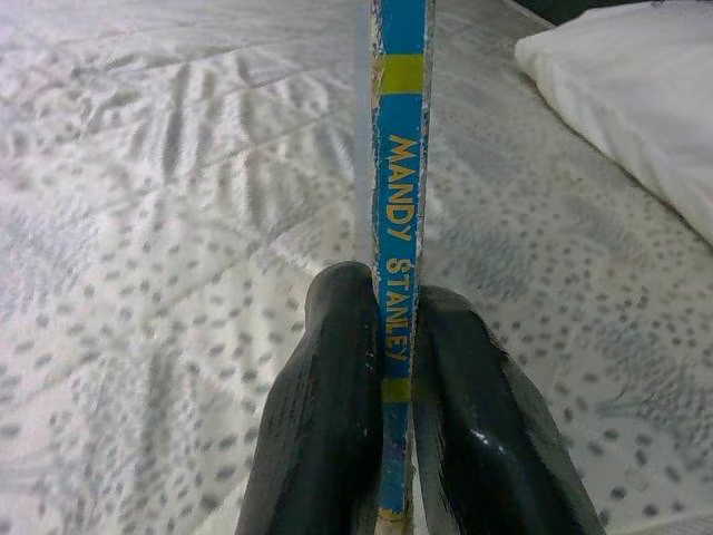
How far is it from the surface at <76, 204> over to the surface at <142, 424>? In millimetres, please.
About 182 mm.
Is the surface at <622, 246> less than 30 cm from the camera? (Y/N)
N.
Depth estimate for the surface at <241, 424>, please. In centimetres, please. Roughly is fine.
I'd say 22 cm.
